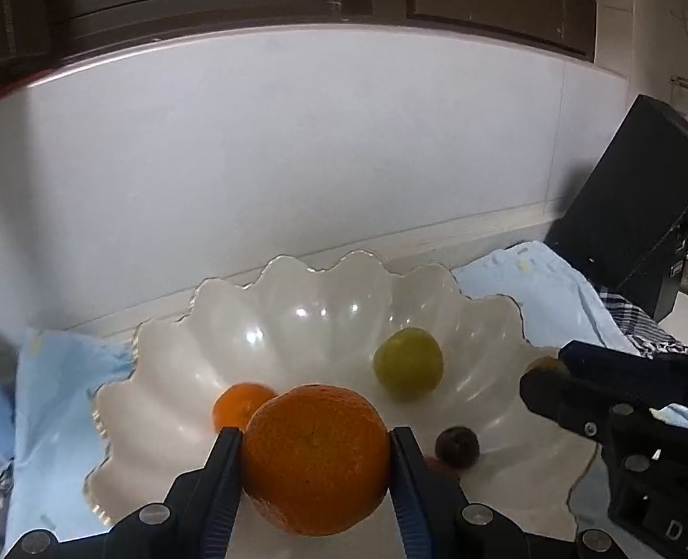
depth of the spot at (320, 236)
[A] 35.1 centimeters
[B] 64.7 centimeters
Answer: [A]
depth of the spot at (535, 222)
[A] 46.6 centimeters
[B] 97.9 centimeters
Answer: [A]
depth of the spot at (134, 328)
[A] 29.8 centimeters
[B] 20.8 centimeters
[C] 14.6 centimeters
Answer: [A]
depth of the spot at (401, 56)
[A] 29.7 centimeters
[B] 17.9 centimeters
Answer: [A]
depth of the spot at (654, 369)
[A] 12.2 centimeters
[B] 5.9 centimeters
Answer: [A]
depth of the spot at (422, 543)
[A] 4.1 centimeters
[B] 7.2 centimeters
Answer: [B]
